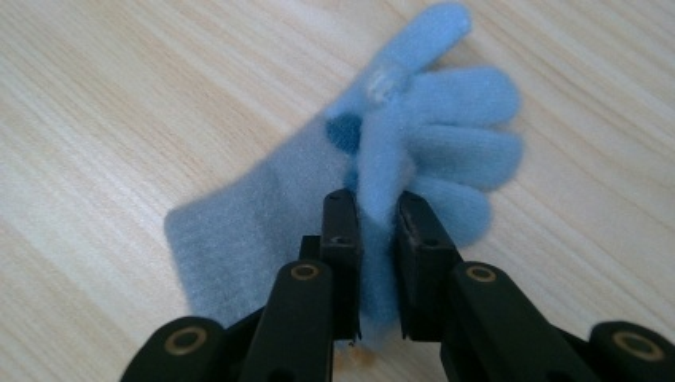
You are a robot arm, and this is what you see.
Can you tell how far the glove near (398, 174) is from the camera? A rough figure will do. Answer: 8 cm
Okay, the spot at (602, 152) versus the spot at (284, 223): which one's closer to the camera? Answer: The spot at (284, 223)
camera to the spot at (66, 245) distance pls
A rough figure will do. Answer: 11 cm
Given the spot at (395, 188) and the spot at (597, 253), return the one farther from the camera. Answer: The spot at (597, 253)
